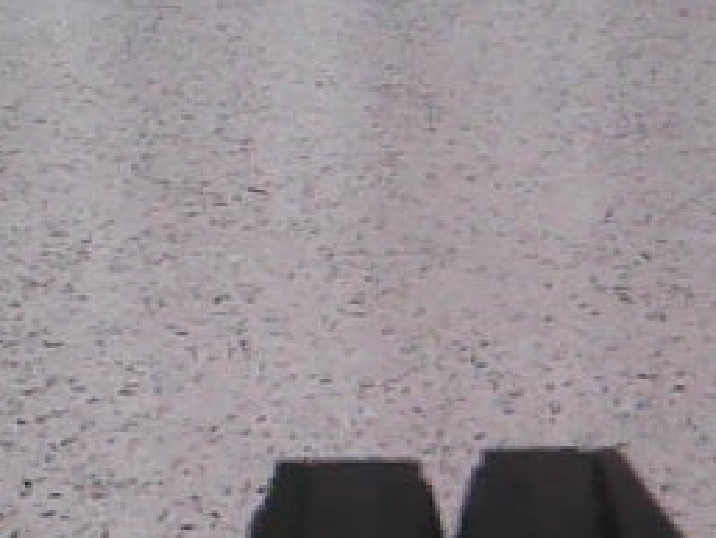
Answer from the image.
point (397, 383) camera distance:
28cm
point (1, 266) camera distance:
33cm
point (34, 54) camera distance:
45cm
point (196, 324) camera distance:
30cm
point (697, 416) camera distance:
27cm
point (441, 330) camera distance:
30cm
